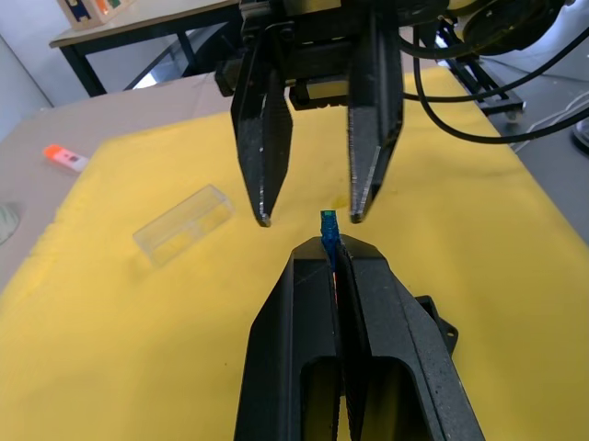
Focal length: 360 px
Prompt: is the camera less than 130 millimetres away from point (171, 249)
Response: No

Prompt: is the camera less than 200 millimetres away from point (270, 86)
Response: Yes

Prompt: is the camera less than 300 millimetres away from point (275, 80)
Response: Yes

